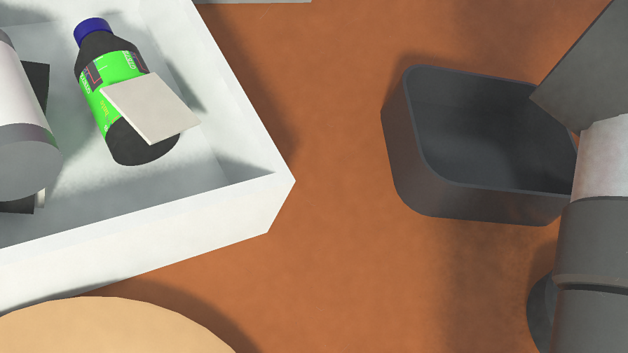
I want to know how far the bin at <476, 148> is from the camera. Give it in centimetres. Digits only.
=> 67.7
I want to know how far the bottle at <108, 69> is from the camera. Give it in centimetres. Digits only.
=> 51.4
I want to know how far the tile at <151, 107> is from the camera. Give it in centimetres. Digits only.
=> 50.0
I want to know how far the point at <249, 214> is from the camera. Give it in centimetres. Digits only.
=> 49.6
